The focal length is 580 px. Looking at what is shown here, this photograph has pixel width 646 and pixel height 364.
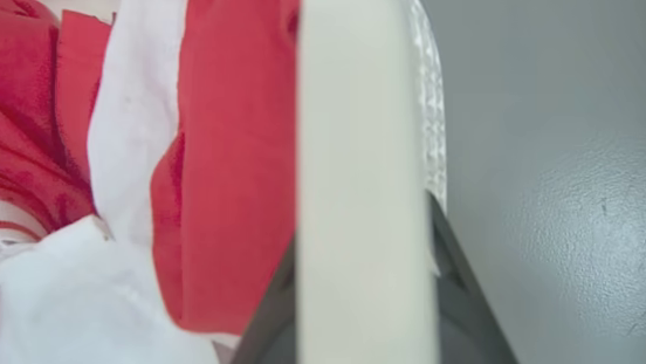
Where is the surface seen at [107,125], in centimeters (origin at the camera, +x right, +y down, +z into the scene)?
(-6.2, -1.6, 16.7)

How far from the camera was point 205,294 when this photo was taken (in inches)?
5.40

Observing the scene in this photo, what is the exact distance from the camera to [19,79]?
0.194 metres

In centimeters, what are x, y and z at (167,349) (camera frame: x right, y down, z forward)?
(-4.3, 4.7, 16.6)

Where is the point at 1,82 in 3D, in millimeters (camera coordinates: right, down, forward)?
(-106, -33, 192)

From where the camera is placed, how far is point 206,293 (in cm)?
13.7

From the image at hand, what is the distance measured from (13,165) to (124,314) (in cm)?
6.1

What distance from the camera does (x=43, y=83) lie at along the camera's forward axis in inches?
7.74

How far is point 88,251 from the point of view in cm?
16.5

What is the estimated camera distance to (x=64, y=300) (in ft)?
0.547

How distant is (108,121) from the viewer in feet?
0.549

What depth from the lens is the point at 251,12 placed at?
119mm

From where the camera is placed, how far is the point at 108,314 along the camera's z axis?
166 mm
